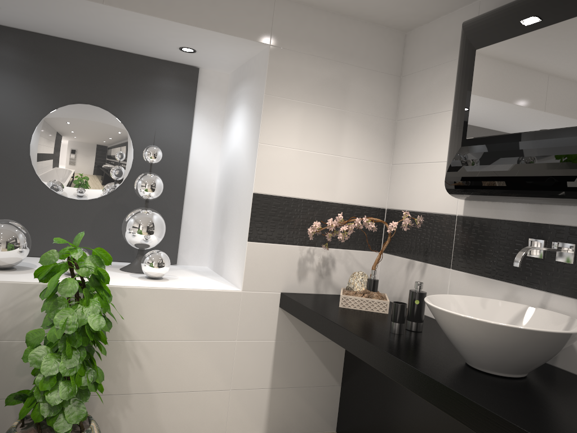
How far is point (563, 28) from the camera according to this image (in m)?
1.80

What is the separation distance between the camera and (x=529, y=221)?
216 cm

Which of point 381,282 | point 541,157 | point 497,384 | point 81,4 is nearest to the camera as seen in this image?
point 497,384

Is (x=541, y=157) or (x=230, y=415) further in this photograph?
(x=230, y=415)

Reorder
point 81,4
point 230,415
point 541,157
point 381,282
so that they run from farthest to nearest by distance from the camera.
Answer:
point 381,282, point 230,415, point 81,4, point 541,157

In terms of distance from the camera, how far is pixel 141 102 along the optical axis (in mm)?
3358

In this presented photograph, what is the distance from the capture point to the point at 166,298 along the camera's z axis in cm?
266

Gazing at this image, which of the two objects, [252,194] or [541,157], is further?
[252,194]

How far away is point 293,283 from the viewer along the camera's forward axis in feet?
9.64

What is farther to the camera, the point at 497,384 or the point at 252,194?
the point at 252,194

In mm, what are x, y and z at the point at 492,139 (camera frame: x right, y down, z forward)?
(843, -250, 2060)

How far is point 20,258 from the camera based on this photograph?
103 inches

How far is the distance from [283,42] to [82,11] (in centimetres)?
108

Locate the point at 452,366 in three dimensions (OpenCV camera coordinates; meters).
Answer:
(0.59, 0.60, 1.81)

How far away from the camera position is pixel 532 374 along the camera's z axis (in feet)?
5.98

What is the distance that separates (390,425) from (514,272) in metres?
1.05

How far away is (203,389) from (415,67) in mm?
2245

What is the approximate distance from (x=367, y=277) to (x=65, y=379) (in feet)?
5.23

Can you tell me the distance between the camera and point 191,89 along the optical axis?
11.4ft

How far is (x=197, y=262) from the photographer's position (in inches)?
141

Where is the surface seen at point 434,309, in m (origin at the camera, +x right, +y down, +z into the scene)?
(0.52, 0.40, 1.80)

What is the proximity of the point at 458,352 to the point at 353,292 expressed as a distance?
80 cm

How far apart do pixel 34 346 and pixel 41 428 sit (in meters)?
0.35
